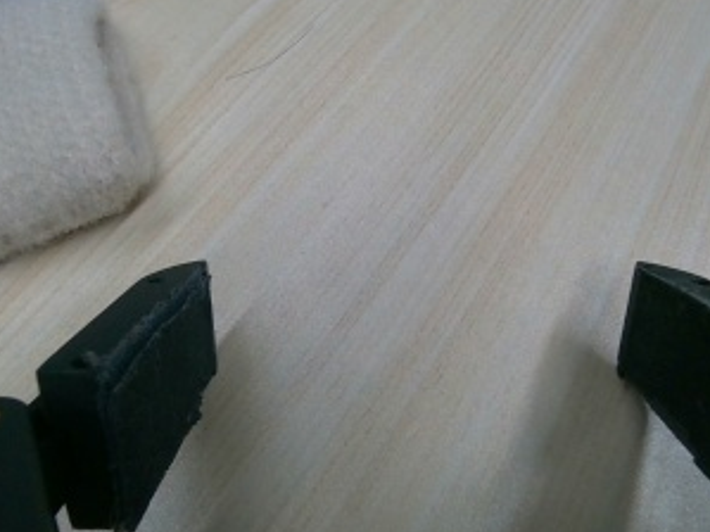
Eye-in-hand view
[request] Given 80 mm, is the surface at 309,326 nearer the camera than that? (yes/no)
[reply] No.
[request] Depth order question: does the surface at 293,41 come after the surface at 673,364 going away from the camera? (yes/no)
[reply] Yes.
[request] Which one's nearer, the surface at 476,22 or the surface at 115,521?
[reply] I'd say the surface at 115,521.
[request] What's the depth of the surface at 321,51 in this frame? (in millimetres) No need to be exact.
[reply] It's 146 mm away.
